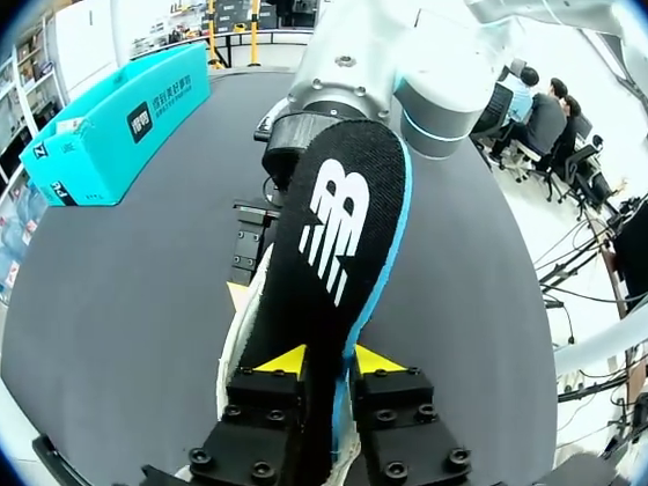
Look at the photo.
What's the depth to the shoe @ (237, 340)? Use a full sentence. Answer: The camera sees the shoe @ (237, 340) at a depth of 13cm.
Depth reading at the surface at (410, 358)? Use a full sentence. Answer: In this image, the depth of the surface at (410, 358) is roughly 21cm.
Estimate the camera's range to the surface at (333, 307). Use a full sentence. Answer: The camera sees the surface at (333, 307) at a depth of 10cm.
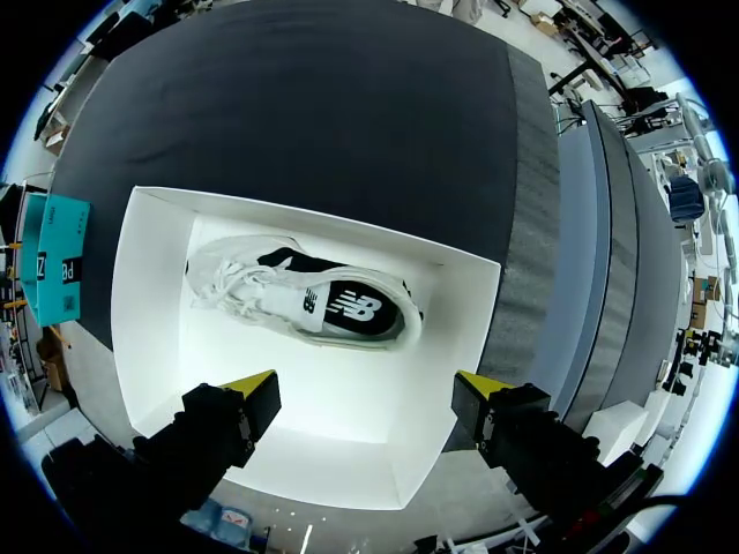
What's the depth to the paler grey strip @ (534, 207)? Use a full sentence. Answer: The camera sees the paler grey strip @ (534, 207) at a depth of 34cm.
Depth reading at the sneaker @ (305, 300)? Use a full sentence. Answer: In this image, the depth of the sneaker @ (305, 300) is roughly 22cm.
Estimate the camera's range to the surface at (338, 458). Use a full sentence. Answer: The camera sees the surface at (338, 458) at a depth of 29cm.
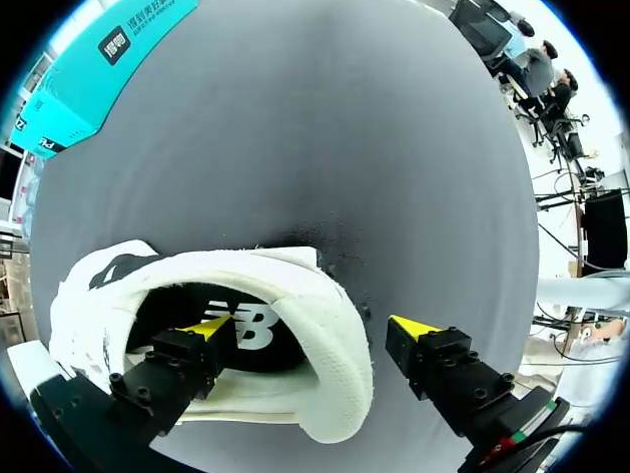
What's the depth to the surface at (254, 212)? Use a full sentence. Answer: The camera sees the surface at (254, 212) at a depth of 16cm.
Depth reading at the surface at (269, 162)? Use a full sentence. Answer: In this image, the depth of the surface at (269, 162) is roughly 16cm.
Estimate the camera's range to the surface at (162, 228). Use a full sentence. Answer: The camera sees the surface at (162, 228) at a depth of 15cm.
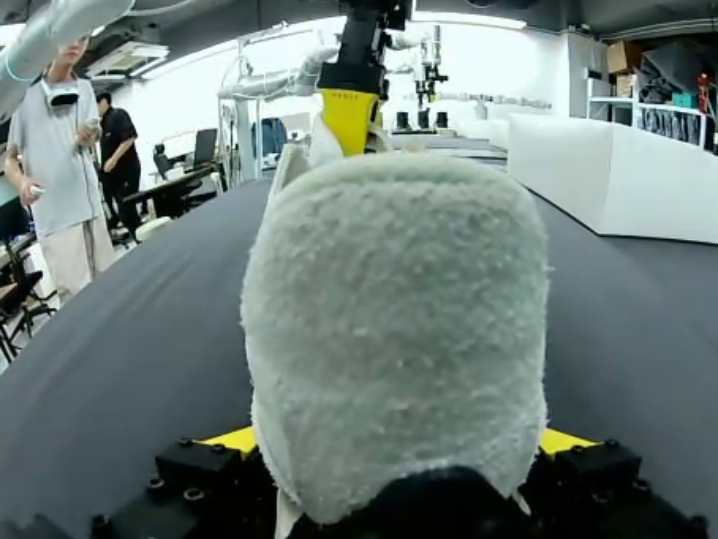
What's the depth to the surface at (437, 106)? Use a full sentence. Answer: The camera sees the surface at (437, 106) at a depth of 363cm.
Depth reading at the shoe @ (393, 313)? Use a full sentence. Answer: In this image, the depth of the shoe @ (393, 313) is roughly 6cm.
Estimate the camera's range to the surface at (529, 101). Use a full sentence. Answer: The camera sees the surface at (529, 101) at a depth of 328cm.
